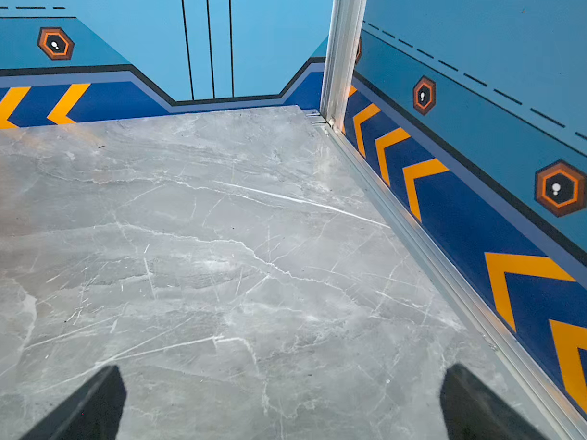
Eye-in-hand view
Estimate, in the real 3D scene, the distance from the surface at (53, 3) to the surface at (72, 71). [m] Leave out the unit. 0.088
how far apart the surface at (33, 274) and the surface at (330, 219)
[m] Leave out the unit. 0.312
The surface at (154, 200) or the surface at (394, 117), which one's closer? surface at (154, 200)
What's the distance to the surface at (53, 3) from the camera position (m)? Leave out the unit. 0.419
